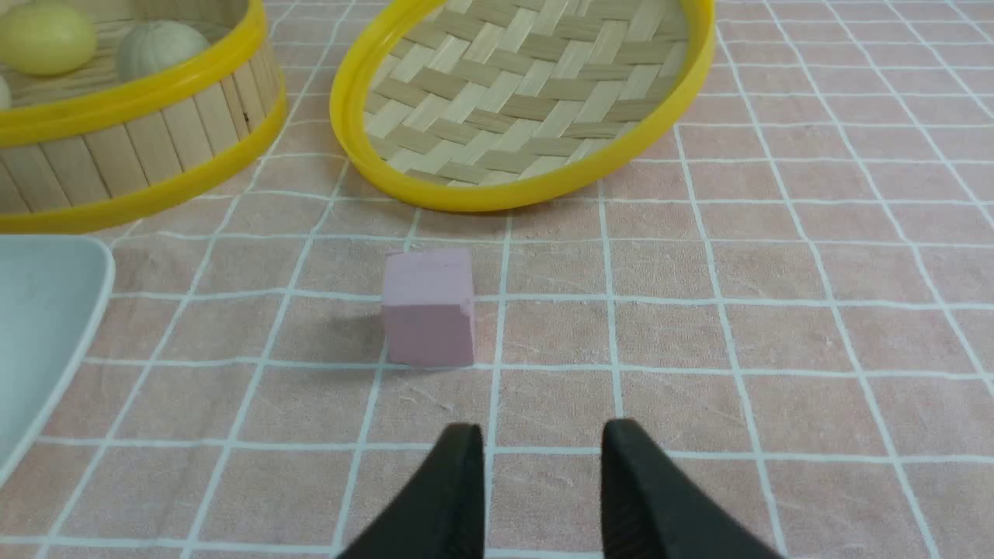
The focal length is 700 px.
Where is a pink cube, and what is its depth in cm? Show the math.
Location: (429, 276)
Edge pixels: (428, 251), (428, 366)
Size in the image = 366 − 251 = 115 px
Physical size ≈ 4.7 cm
Distance = focal length × physical size ÷ size in the image = 700 × 4.7 ÷ 115 = 28.6 cm
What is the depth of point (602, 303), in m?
0.32
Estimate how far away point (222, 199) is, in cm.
38.5
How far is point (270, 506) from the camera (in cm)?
24.5
